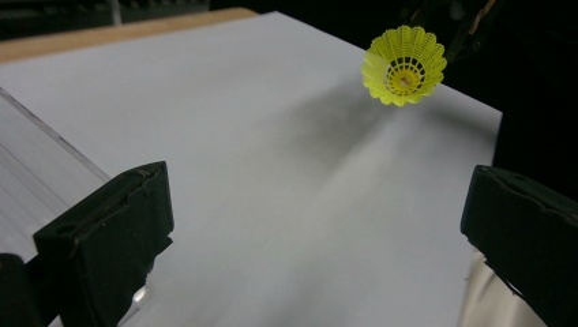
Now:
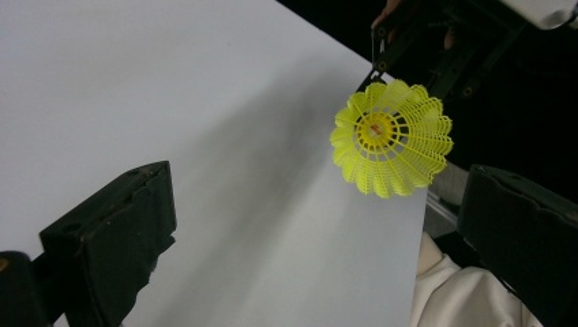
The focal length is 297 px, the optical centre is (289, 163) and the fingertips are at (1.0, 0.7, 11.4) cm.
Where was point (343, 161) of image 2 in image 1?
[382, 97]
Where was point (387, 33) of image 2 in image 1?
[411, 13]
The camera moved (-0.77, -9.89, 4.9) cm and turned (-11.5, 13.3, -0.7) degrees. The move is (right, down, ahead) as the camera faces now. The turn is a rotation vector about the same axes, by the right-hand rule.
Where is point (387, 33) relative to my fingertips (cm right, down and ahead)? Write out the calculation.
In image 1: (411, 13)
Lens distortion: small
Without the rotation = (411, 13) rotated by (11.5, -13.3, 0.7) degrees = (349, -56)
Disparity in y = -56 − 33 = -89 px
Pixels from centre = -56 − 163 = -219 px
Depth = (focal length × move down − pixels from centre × move ahead) ÷ disparity = (297 × (-9.89) − (-219) × 4.9) ÷ (-89) = (-2937.33 − (-1073.1)) ÷ (-89) = -1864.23 ÷ (-89) = 20.9 cm
Right of the camera = (x − centre x) × depth ÷ focal length = (387 − 289) × 20.9 ÷ 297 = 6.9 cm
Down from the camera = (y − centre y) × depth ÷ focal length = (33 − 163) × 20.9 ÷ 297 = -9.1 cm
Offset = (right, down, depth) − fingertips = (6.9, -9.1, 20.9) − (1.0, 0.7, 11.4) = (5.9, -9.8, 9.5) cm
Is that point where the fingertips would close? no
